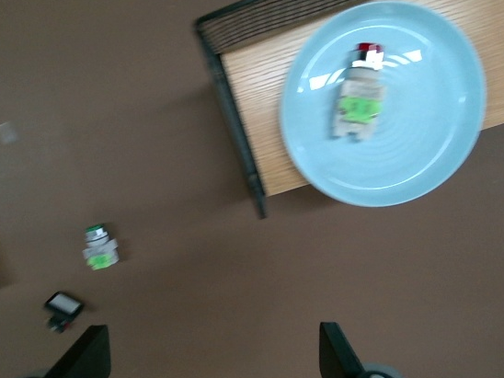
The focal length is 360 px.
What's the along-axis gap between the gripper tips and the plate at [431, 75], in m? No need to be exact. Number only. 0.19
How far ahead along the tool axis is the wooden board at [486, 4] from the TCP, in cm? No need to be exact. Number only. 18
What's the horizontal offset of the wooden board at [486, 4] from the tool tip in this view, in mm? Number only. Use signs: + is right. +237
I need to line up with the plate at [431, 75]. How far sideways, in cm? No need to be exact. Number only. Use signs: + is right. +19
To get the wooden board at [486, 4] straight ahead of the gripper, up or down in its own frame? up
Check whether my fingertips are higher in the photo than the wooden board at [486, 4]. no
